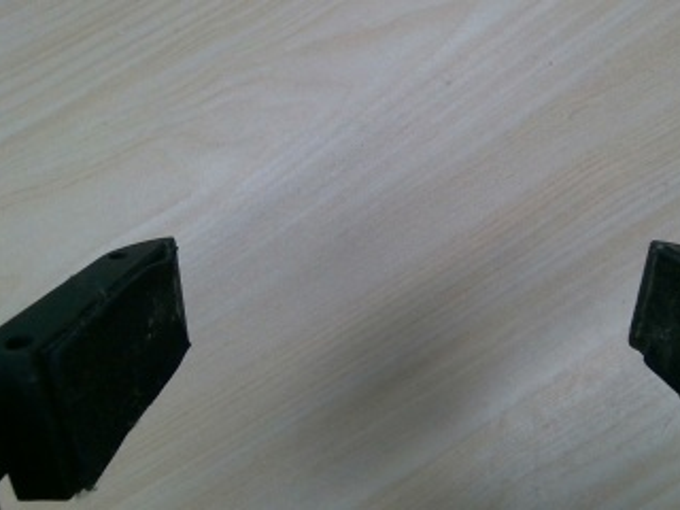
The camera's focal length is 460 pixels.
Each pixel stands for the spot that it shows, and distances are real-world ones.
From the point at (619,366) to the point at (338,122) it is 13 cm.
In camera coordinates, the point at (398,379) has a depth of 16 cm.
The camera sees the point at (466,56) at a depth of 17 cm.
A string stretched from the point at (466,56) to the point at (398,379) would measure 12 cm.
The camera sees the point at (41,381) at a depth of 6 cm.
From the lens, the point at (338,122) is about 18 cm away.
The distance from the camera to the point at (436,226) is 16 cm.
